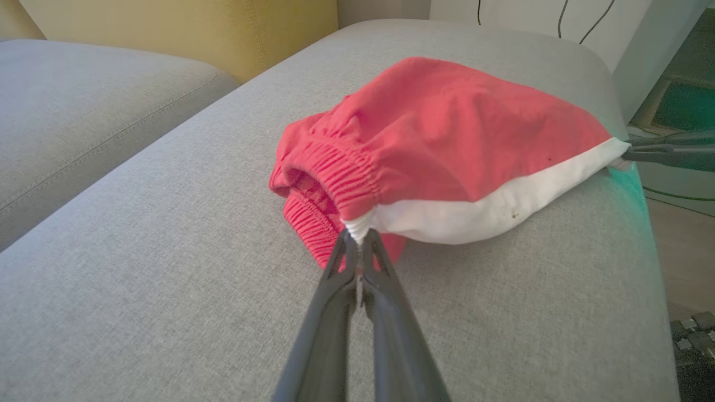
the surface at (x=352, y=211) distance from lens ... 9.8cm
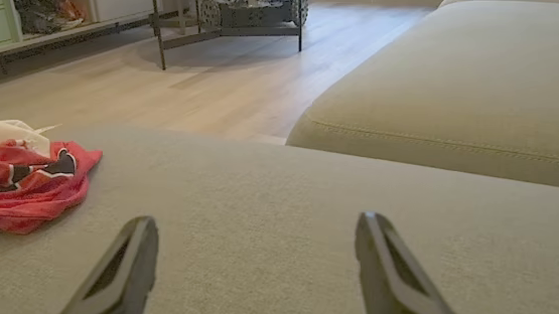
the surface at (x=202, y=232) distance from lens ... 37.0cm
